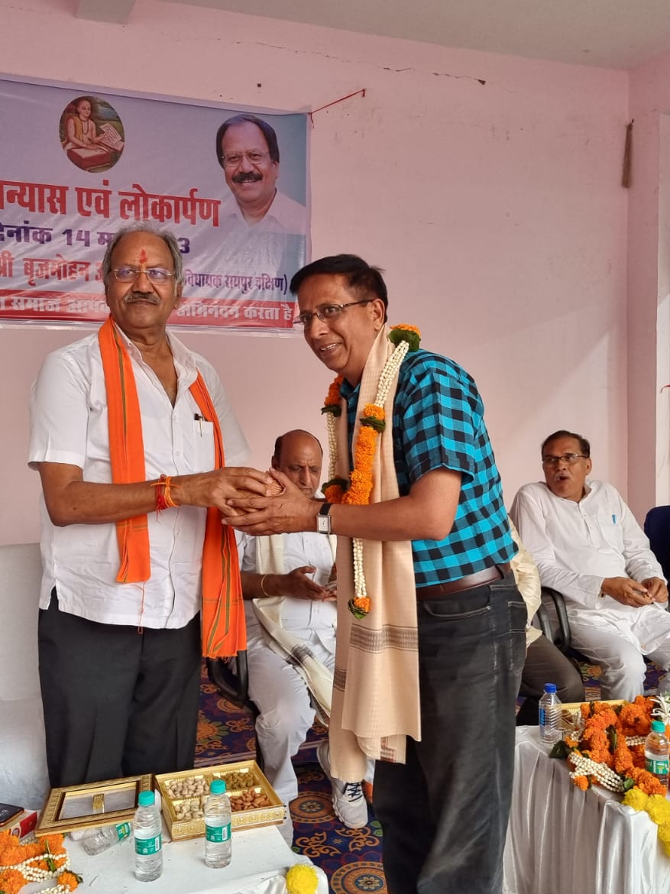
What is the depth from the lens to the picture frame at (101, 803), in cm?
181.2
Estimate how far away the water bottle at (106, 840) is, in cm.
171.4
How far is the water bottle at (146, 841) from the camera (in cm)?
160.9
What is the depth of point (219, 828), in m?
1.640
